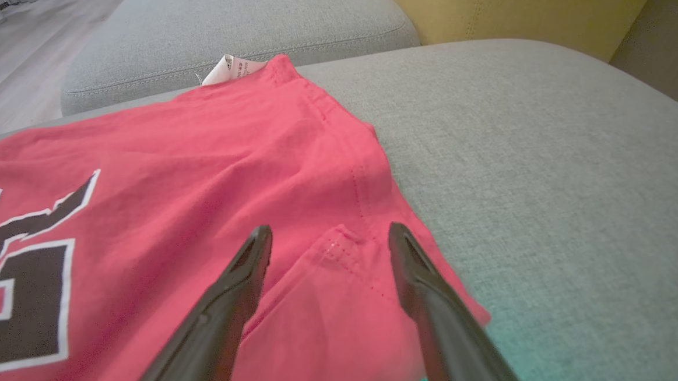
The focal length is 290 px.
**Question:** distance camera the spot at pixel (535,23)
I need it in centimeters. Just the number.
**Answer:** 40.2

**Question:** Camera distance of the spot at pixel (466,258) (centimeters)? Just the number.
**Answer:** 12.5

**Question:** Can you tell how far the spot at pixel (222,206) is from the camera (centimeters)? Just the number.
**Answer:** 13.2

**Question:** In terms of depth, which comes first from the camera: the spot at pixel (518,138) or the spot at pixel (562,11)?
**Answer:** spot at pixel (518,138)

